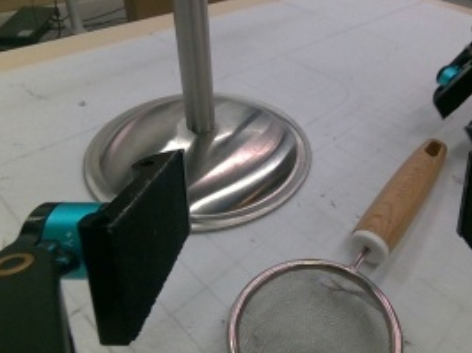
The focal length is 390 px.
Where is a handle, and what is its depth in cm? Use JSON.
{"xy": [382, 226], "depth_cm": 19.6}
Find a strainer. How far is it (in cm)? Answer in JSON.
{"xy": [311, 314], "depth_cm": 17.7}
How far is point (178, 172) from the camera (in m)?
0.097
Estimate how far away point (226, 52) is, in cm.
39.4
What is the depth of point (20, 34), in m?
1.711
